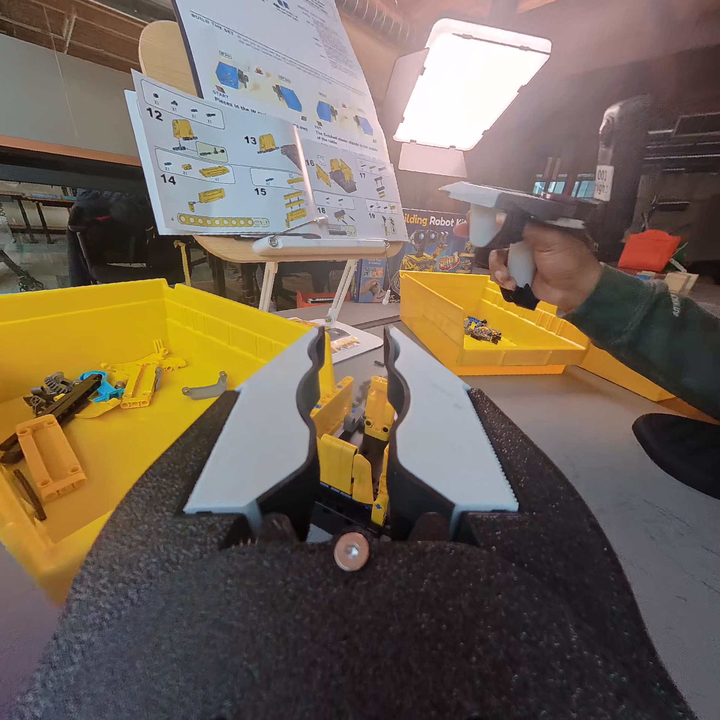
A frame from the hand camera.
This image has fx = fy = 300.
The spot at pixel [57, 617] appears at a camera distance of 15.6 cm.
The spot at pixel [434, 551] appears at a camera distance of 5.2 cm.
The grey counter at pixel [564, 448] appears at a camera distance of 31.5 cm.
